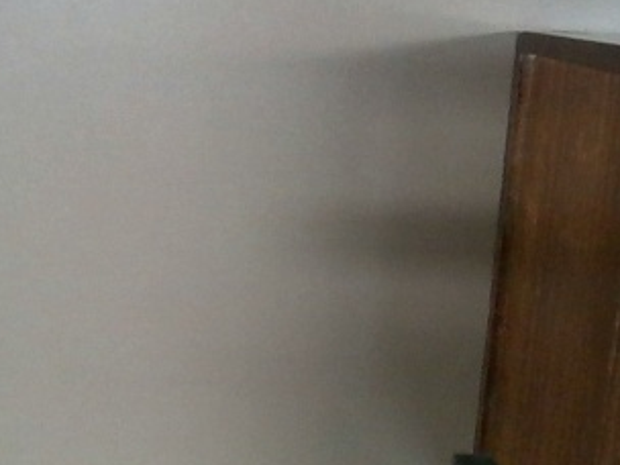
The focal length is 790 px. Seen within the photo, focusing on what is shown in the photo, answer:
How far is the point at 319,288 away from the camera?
515 mm

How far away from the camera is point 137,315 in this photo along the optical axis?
51.7 centimetres

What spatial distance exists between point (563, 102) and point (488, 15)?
0.316ft

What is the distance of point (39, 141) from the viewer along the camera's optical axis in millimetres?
484

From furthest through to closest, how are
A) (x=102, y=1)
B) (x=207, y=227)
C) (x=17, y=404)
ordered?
(x=17, y=404)
(x=207, y=227)
(x=102, y=1)

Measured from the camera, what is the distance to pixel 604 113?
34.9cm

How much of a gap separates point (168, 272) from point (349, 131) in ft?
0.483

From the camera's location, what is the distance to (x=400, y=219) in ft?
1.651

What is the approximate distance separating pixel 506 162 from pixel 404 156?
0.062 meters

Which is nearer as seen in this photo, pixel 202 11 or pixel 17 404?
pixel 202 11

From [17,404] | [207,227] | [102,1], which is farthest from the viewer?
[17,404]

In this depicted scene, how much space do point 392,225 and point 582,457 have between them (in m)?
0.189

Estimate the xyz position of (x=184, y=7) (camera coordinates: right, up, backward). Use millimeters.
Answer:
(-75, 135, -464)

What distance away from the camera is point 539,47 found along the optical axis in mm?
442

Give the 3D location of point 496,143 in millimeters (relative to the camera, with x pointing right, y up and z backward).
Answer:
(114, 55, -491)

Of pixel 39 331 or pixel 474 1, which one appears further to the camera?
pixel 39 331

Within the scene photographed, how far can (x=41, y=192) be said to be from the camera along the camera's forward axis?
1.617ft

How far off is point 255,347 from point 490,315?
0.502 ft

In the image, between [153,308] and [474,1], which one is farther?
[153,308]

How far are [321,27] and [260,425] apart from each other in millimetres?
266

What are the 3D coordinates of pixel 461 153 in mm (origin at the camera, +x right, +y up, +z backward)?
(93, 49, -492)

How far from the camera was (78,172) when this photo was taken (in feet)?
1.607

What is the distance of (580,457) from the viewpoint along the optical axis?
36.6 centimetres
